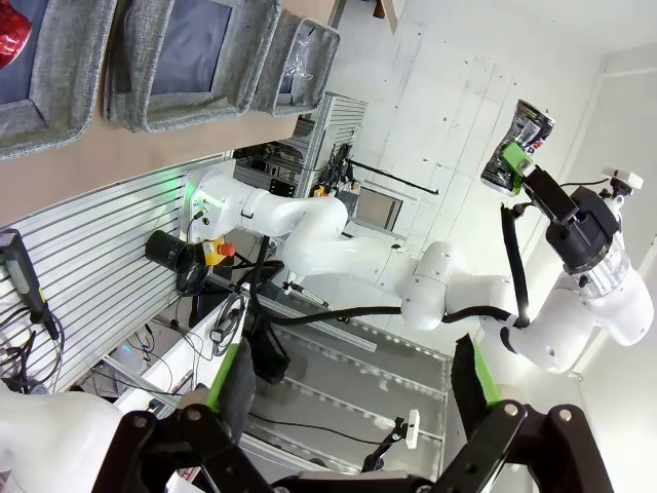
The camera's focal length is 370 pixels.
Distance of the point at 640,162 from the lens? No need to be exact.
1.79 m.

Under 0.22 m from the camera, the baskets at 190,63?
No.

